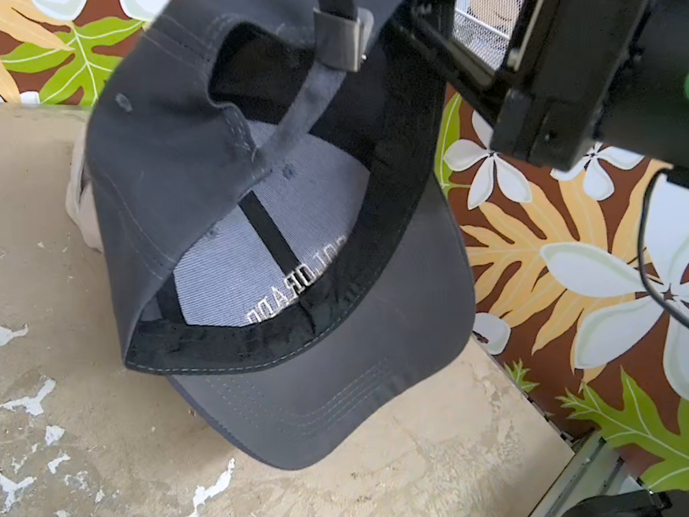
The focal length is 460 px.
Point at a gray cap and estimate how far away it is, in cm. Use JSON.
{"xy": [205, 141], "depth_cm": 19.5}
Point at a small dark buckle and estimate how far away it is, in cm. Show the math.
Position in the image: (342, 34)
Opposite edges: (315, 39), (368, 39)
Size in pixels = 368 - 315 = 53 px
Physical size ≈ 2.1 cm
Depth = focal length * physical size / size in pixels = 460 * 2.1 / 53 = 18.2 cm
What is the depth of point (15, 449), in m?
0.339
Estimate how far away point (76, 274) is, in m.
0.459
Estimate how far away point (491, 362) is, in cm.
64.7
